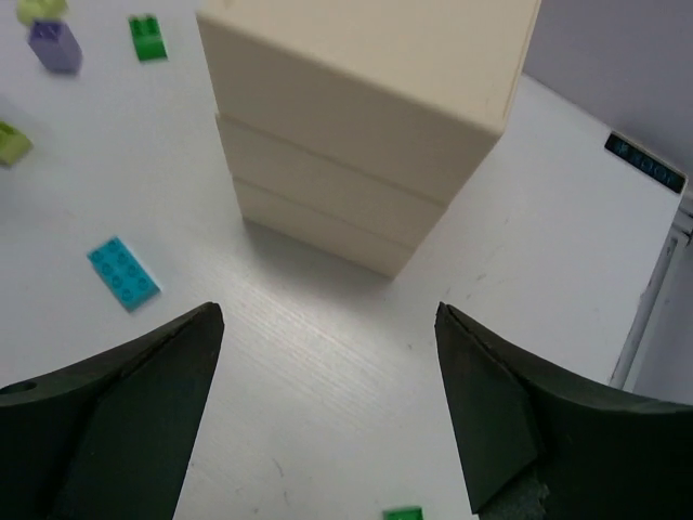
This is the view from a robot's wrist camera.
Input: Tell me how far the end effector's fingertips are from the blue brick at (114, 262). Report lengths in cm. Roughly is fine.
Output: About 32 centimeters.
